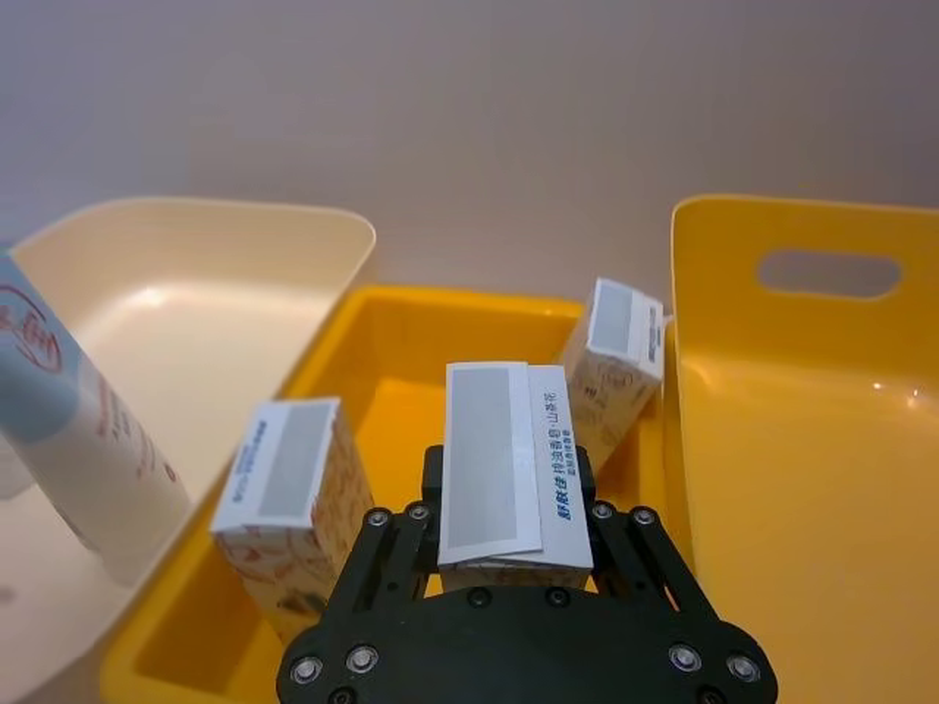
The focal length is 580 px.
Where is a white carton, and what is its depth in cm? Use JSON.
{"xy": [295, 502], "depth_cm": 19.2}
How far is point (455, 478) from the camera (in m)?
0.152
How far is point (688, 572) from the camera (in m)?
0.135
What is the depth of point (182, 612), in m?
0.204
